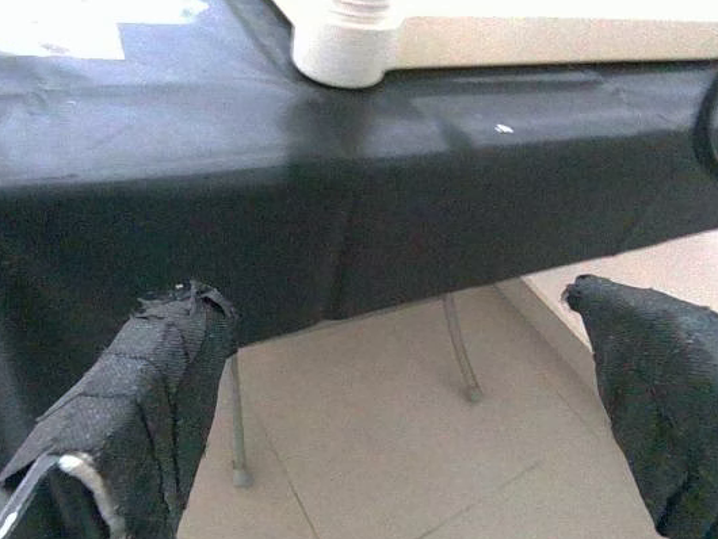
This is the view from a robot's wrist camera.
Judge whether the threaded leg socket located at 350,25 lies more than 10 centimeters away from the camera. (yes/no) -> Yes
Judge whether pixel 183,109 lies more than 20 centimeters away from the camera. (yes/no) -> Yes
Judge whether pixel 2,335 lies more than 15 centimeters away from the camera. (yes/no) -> Yes
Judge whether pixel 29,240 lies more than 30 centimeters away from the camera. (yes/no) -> No
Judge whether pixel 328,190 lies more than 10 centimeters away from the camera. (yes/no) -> Yes
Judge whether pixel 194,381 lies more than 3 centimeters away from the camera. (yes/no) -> Yes
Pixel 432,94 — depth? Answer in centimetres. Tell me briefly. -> It's about 30.7 centimeters away.
